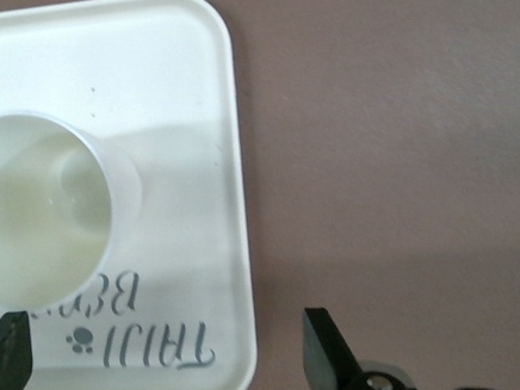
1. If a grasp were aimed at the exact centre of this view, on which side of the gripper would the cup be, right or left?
left
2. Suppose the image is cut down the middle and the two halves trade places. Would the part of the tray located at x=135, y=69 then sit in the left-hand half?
no
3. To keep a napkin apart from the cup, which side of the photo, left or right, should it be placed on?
right
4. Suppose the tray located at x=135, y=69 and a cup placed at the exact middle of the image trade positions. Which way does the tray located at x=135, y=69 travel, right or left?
right
